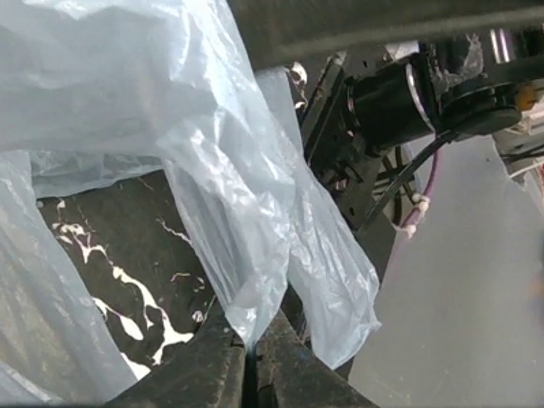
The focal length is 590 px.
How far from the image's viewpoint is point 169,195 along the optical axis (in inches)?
12.33

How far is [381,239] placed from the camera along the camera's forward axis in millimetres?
470

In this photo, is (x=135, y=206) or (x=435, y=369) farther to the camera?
(x=435, y=369)

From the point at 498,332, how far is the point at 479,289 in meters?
0.05

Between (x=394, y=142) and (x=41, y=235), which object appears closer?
(x=41, y=235)

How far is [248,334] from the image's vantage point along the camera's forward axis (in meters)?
0.11

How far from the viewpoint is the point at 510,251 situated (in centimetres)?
69.1

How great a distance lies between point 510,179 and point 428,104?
38.3cm

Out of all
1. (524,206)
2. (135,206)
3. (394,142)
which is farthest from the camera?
(524,206)

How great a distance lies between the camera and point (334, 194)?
425 mm

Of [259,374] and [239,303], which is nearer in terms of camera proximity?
[259,374]

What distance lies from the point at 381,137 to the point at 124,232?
243mm

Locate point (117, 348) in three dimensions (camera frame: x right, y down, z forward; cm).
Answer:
(-7.1, 6.6, 26.5)

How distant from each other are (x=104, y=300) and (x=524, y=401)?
0.52 meters

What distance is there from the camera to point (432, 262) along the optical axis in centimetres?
53.0

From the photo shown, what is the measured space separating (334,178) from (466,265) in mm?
228

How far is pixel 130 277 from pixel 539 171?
720mm

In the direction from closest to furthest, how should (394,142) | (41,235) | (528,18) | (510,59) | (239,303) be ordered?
1. (239,303)
2. (528,18)
3. (41,235)
4. (510,59)
5. (394,142)

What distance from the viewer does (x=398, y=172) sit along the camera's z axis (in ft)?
1.65

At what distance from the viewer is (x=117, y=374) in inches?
10.25

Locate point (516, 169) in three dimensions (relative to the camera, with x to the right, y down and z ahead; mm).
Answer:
(315, -43, 768)

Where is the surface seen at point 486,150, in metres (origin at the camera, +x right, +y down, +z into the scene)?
(0.254, -0.062, 0.709)

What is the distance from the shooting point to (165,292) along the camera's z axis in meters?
0.29
